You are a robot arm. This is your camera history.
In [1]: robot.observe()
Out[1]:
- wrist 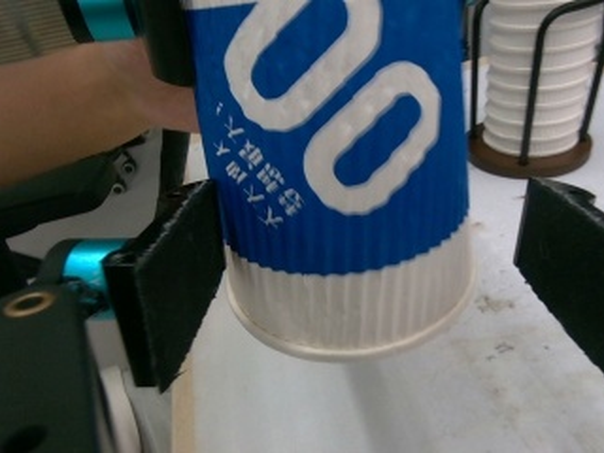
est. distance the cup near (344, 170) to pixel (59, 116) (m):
0.259
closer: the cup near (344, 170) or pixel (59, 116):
cup near (344, 170)
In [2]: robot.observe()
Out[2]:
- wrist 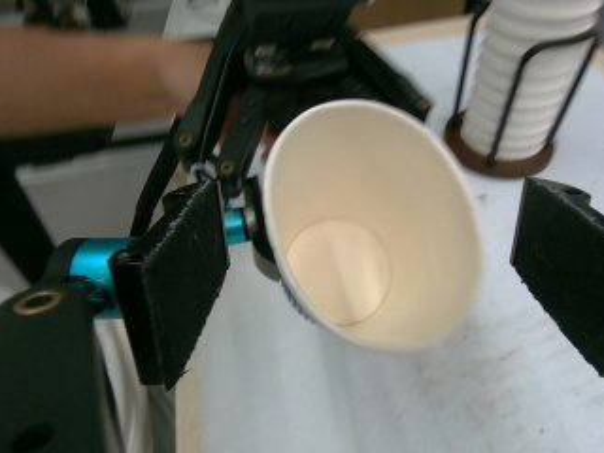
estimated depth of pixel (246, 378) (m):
0.272
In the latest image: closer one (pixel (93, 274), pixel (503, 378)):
pixel (93, 274)
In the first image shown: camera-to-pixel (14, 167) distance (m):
0.308
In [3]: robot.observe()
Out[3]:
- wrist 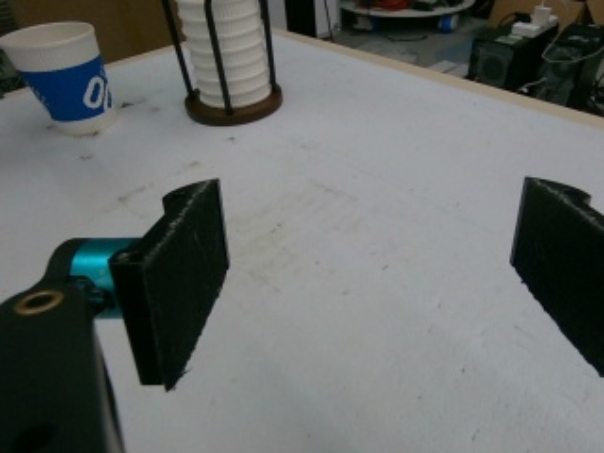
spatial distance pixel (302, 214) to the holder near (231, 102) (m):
0.185
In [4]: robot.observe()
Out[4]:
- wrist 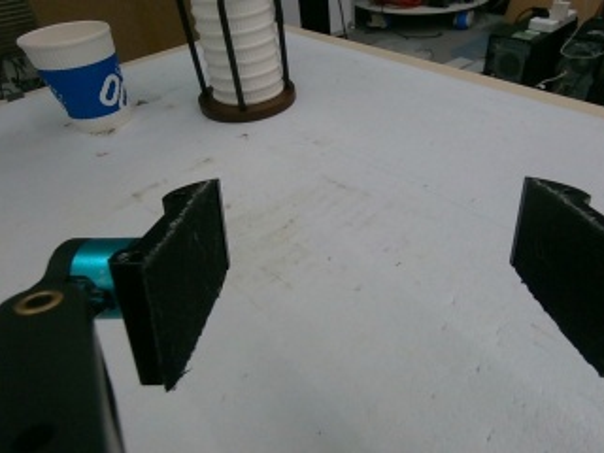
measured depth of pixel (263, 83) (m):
0.433
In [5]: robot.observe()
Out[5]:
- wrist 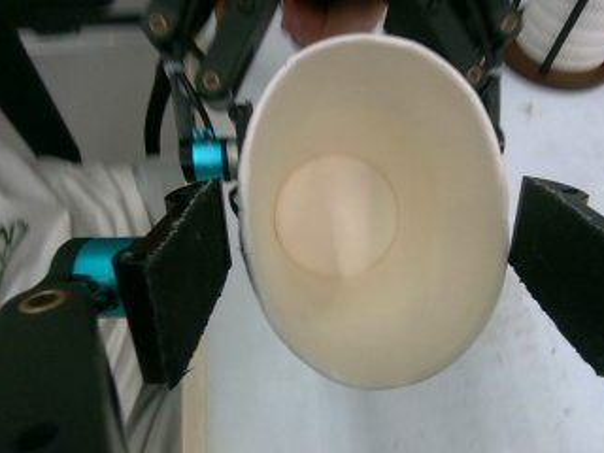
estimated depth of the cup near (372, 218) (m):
0.149
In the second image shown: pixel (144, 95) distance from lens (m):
0.299
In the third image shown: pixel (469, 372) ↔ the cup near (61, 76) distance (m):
0.426
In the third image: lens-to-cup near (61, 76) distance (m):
0.402
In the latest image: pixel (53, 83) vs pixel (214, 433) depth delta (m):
1.035
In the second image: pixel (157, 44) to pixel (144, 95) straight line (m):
0.037
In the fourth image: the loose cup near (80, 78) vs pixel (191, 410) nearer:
pixel (191, 410)
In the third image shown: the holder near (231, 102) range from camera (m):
0.432
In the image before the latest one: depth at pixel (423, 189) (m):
0.312
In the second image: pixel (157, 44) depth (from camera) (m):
0.280
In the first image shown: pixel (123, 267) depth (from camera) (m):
0.071
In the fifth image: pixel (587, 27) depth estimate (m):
0.290
